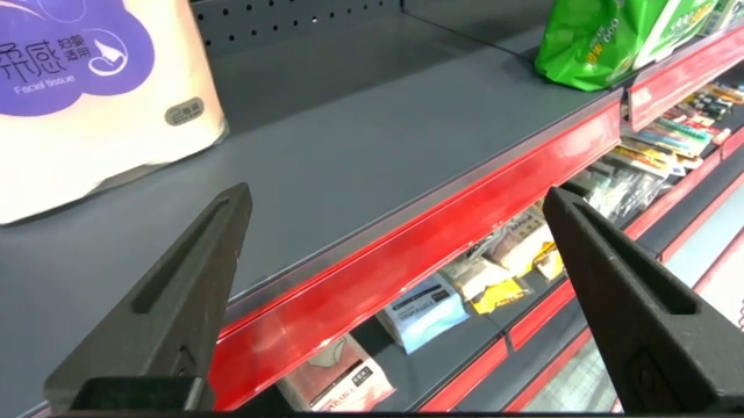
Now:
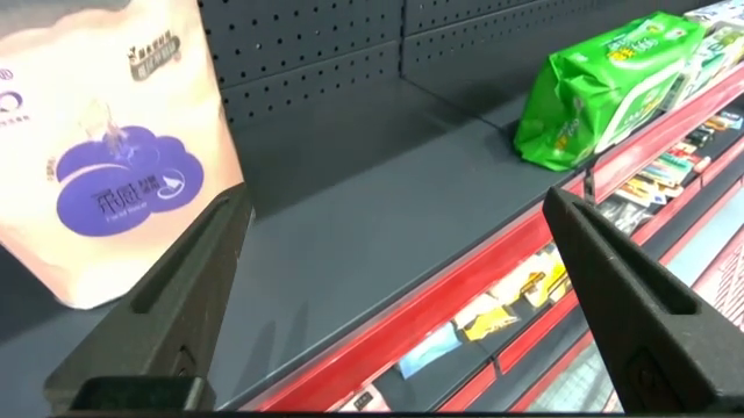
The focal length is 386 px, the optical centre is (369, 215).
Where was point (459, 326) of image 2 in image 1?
[467, 298]
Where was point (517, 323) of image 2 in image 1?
[530, 295]
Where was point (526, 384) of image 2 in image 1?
[535, 369]
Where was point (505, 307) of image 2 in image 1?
[516, 279]
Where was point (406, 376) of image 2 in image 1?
[409, 352]
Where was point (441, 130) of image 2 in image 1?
[450, 55]
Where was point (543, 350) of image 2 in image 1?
[552, 333]
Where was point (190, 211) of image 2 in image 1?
[138, 99]
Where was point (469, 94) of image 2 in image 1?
[480, 26]
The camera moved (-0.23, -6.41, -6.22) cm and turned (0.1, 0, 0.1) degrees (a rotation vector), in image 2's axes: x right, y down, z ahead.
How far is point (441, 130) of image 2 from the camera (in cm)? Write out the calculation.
In image 1: (450, 55)
Lens distortion: small
Without the rotation = (450, 55) rotated by (-0.1, 0, -0.1) degrees = (450, 56)
Disparity in y = 56 − 130 = -74 px
Pixels from centre = 56 − 215 = -159 px
Depth = (focal length × move down − pixels from centre × move ahead) / disparity = (386 × (-6.41) − (-159) × (-6.22)) / (-74) = (-2474.26 − 988.98) / (-74) = -3463.24 / (-74) = 46.8 cm
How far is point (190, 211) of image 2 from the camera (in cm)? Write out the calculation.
In image 1: (138, 99)
Lens distortion: small
Without the rotation = (138, 99) rotated by (-0.1, 0, -0.1) degrees = (138, 100)
Disparity in y = 100 − 211 = -111 px
Pixels from centre = 100 − 215 = -115 px
Depth = (focal length × move down − pixels from centre × move ahead) / disparity = (386 × (-6.41) − (-115) × (-6.22)) / (-111) = (-2474.26 − 715.3) / (-111) = -3189.56 / (-111) = 28.7 cm
